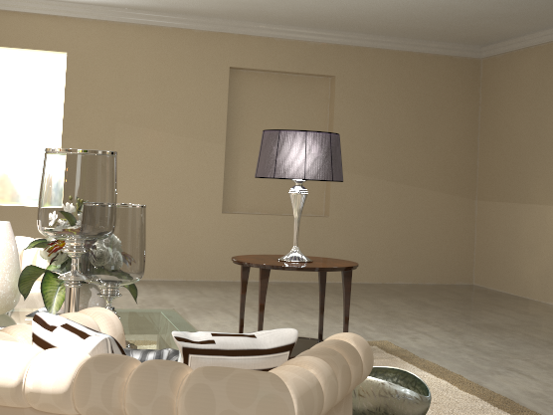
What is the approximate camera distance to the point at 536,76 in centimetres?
772

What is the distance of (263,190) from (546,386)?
433cm

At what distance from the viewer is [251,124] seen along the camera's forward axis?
820 centimetres

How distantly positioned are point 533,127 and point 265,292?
166 inches

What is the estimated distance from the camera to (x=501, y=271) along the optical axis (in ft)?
27.0

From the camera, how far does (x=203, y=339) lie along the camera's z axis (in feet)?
6.18

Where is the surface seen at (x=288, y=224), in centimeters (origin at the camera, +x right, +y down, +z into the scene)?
(12, 15, 819)

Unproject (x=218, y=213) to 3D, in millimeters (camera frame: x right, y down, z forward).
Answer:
(-524, 50, 8006)

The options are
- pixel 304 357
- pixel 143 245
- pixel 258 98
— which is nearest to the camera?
pixel 304 357

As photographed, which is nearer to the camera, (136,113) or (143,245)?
(143,245)

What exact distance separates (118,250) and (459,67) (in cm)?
623

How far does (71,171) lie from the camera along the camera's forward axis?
278 cm

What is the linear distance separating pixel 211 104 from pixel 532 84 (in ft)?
9.50

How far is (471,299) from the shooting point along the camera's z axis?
24.9 ft

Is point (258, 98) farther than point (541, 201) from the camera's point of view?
Yes

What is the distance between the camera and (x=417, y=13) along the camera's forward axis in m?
7.17

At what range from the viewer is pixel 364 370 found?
2.17 m

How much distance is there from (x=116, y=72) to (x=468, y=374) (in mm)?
4466

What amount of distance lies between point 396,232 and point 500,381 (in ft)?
13.7

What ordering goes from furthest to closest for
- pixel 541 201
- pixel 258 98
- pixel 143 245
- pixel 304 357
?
1. pixel 258 98
2. pixel 541 201
3. pixel 143 245
4. pixel 304 357

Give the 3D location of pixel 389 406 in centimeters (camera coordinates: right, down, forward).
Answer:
(34, 60, 273)

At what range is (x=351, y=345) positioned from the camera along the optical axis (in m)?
2.13

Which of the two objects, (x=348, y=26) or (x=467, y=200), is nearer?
(x=348, y=26)
